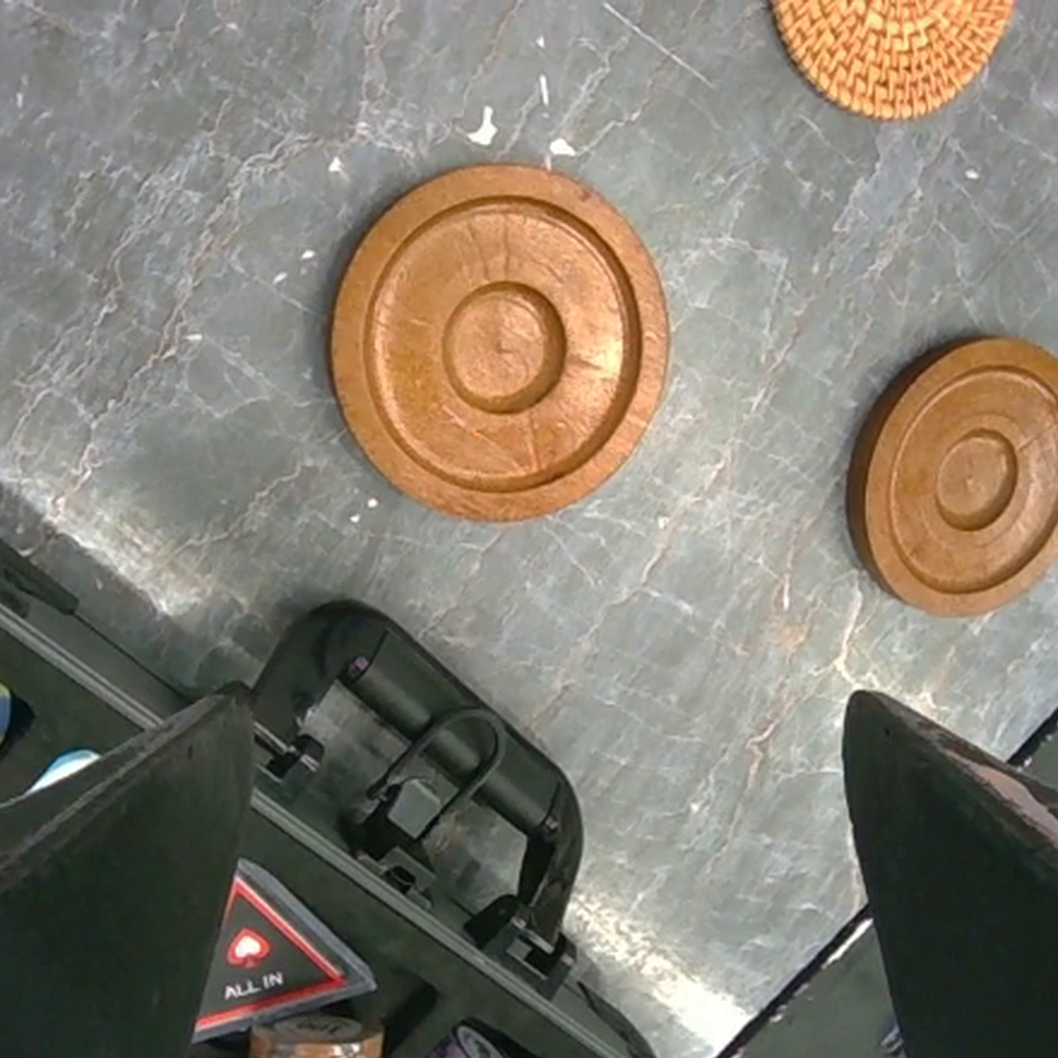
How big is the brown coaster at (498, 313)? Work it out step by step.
True size ≈ 10.7 cm
Opposite edges: (500, 167), (500, 518)
Size in pixels = 518 - 167 = 351 px
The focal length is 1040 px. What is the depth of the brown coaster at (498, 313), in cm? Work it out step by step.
Depth = focal length * true size / size in pixels = 1040 * 10.7 / 351 = 31.7 cm
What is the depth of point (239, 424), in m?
0.312
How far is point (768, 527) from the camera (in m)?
0.389
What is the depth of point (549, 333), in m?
0.330
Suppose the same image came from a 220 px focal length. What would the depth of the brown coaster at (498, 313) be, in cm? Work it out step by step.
Depth = focal length * true size / size in pixels = 220 * 10.7 / 351 = 6.7 cm
